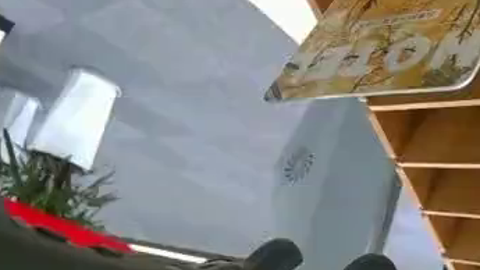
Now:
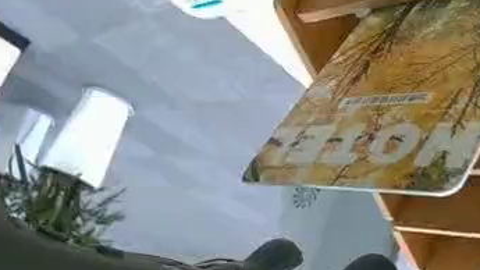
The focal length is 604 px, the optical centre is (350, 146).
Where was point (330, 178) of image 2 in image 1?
[349, 88]
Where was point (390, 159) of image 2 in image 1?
[403, 66]
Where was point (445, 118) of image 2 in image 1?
[453, 29]
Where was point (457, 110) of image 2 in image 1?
[463, 21]
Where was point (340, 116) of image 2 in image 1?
[354, 37]
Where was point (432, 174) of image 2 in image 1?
[444, 73]
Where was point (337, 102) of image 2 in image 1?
[350, 26]
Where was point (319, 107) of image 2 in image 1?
[333, 33]
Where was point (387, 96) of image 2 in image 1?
[397, 17]
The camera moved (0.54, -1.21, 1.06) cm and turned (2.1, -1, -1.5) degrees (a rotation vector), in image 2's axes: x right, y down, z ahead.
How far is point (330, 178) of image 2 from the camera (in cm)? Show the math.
In image 1: (349, 88)
Lens distortion: small
Without the rotation = (349, 88) rotated by (-2.1, 1, 1.5) degrees = (361, 110)
Shift in y = 110 - 178 = -68 px
Pixels from centre = 110 - 146 = -36 px
Depth = (focal length * move down - pixels from centre * move ahead) / shift = (604 * (-1.21) - (-36) * 1.06) / (-68) = (-730.84 - (-38.16)) / (-68) = -692.68 / (-68) = 10.2 cm
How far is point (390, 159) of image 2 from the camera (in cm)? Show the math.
In image 1: (403, 66)
Lens distortion: small
Without the rotation = (403, 66) rotated by (-2.1, 1, 1.5) degrees = (415, 90)
Shift in y = 90 - 159 = -69 px
Pixels from centre = 90 - 146 = -56 px
Depth = (focal length * move down - pixels from centre * move ahead) / shift = (604 * (-1.21) - (-56) * 1.06) / (-69) = (-730.84 - (-59.36)) / (-69) = -671.48 / (-69) = 9.7 cm
